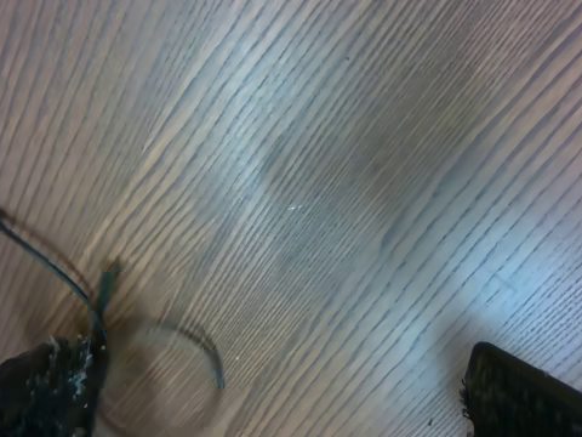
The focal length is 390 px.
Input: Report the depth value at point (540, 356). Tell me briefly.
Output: It's about 277 millimeters away.
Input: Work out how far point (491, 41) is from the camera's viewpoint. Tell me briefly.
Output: It's about 230 millimeters away.
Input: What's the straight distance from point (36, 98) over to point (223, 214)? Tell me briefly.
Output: Best guess: 153 millimeters.
